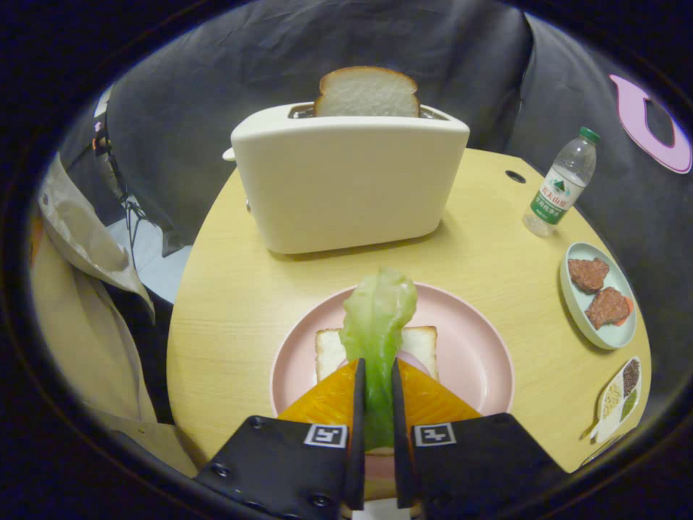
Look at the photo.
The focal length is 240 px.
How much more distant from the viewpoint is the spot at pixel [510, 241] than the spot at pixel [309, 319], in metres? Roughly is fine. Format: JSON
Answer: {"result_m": 0.09}
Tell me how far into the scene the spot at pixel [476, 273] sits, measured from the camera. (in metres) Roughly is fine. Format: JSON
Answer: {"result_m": 0.26}
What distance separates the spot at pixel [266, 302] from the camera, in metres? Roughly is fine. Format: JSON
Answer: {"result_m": 0.24}
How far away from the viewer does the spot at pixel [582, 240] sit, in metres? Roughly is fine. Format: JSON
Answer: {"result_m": 0.29}
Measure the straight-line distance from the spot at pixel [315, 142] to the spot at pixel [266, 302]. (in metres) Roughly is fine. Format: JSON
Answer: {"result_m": 0.18}
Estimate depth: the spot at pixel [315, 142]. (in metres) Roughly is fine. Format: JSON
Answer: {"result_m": 0.15}
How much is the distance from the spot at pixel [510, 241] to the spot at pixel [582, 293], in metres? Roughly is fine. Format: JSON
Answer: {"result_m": 0.15}
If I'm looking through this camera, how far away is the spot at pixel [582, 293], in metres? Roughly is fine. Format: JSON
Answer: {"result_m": 0.21}
